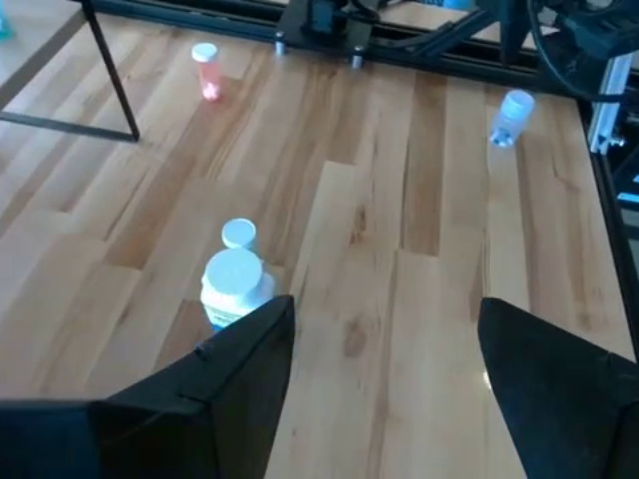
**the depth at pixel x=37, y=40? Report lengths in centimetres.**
33.5 cm

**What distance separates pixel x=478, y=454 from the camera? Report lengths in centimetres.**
31.7 cm

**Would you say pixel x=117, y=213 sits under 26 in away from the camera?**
Yes

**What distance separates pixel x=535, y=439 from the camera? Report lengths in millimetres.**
77 mm

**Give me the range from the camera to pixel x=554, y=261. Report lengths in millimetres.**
418 mm

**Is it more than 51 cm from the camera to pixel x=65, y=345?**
No

